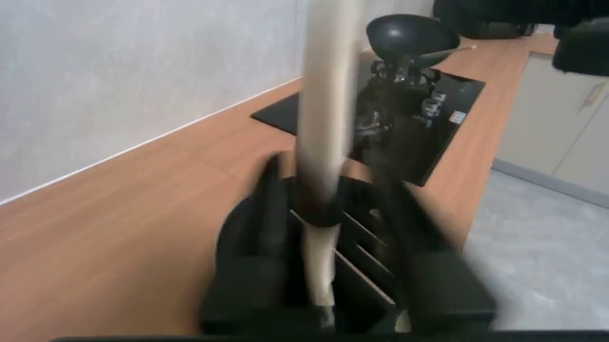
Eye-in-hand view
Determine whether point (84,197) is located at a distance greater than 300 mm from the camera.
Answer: yes
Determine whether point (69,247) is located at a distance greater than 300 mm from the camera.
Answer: yes
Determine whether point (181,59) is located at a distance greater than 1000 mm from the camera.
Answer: no
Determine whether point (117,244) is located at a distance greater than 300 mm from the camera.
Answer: yes
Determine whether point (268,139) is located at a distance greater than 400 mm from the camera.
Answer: yes
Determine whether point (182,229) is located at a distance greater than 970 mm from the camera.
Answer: no
